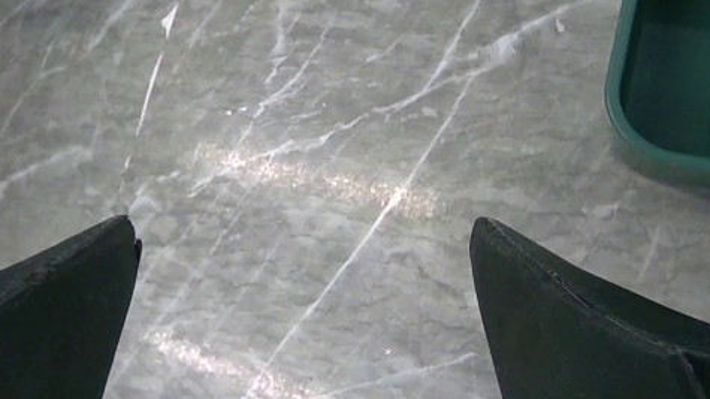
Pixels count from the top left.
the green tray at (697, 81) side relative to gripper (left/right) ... right
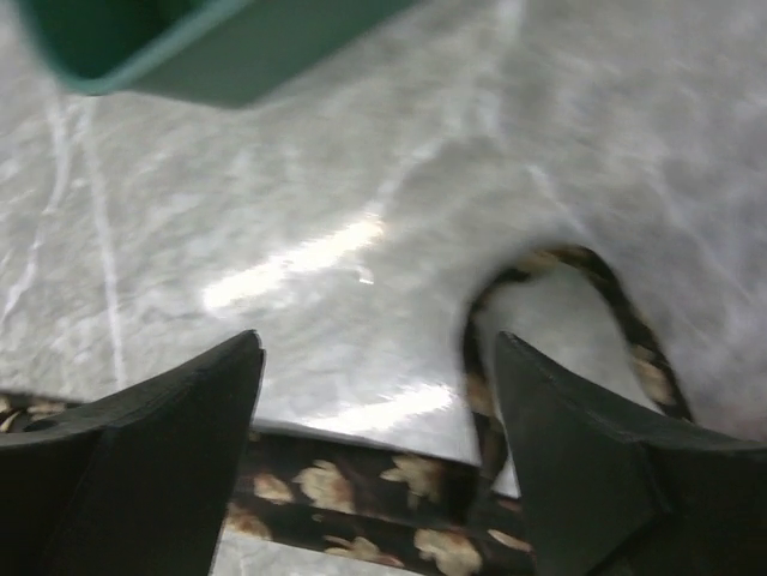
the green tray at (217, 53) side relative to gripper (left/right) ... left
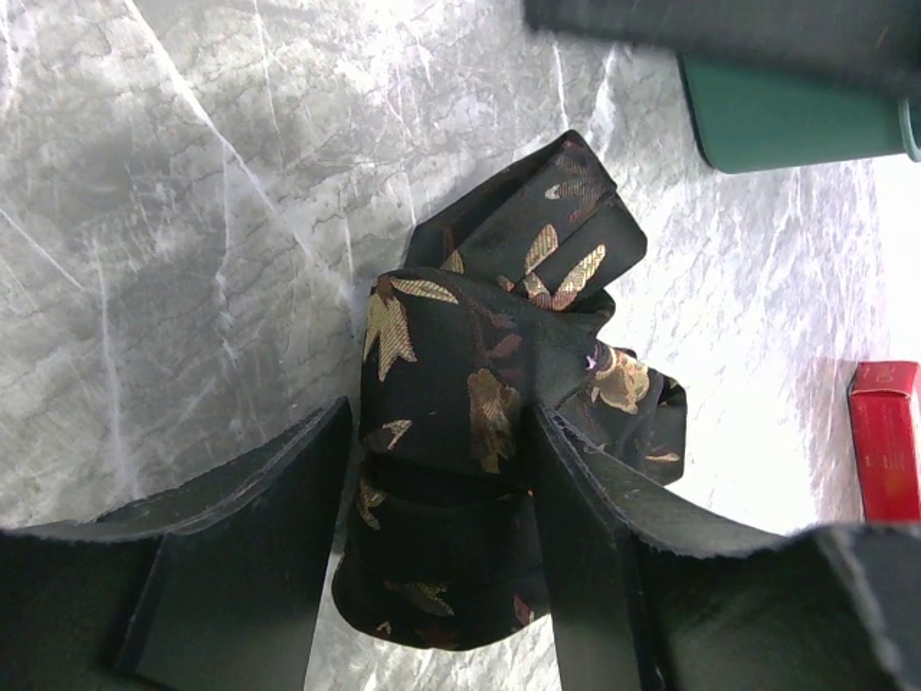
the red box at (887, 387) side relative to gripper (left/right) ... right
